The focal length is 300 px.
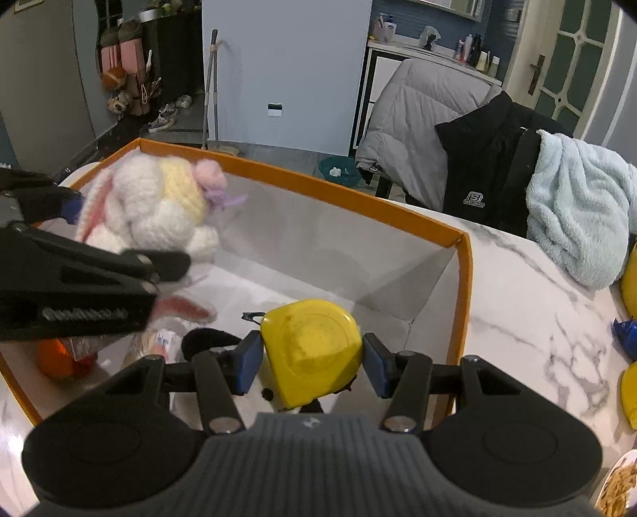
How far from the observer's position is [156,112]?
7.046ft

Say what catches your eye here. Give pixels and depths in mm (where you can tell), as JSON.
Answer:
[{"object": "packet", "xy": [159, 346], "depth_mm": 195}, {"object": "white marble table", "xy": [518, 302], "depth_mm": 283}, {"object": "yellow tape measure", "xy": [313, 350], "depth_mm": 121}, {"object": "plush toy", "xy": [159, 203]}]

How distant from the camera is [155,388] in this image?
0.212 feet

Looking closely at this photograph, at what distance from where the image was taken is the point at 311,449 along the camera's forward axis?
0.049m

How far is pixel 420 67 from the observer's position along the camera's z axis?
56.3 centimetres

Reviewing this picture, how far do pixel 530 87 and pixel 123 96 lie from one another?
9.365ft

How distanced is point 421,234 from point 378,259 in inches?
1.62

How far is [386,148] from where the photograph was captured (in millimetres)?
663

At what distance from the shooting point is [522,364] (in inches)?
9.17

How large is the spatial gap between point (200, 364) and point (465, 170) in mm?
639

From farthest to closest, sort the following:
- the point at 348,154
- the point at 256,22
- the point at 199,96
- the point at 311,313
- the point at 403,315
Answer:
the point at 199,96 → the point at 348,154 → the point at 256,22 → the point at 403,315 → the point at 311,313

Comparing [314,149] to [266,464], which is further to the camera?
[314,149]

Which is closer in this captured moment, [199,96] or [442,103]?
[442,103]

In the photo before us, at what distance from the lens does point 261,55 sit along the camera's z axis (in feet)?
4.220

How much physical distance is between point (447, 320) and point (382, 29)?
1.925 m

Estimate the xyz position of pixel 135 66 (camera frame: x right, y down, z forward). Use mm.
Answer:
(-1506, -1700, 1713)

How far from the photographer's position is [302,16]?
109.5cm

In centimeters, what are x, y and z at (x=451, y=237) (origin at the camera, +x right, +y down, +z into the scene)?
(8.6, -2.0, 17.5)
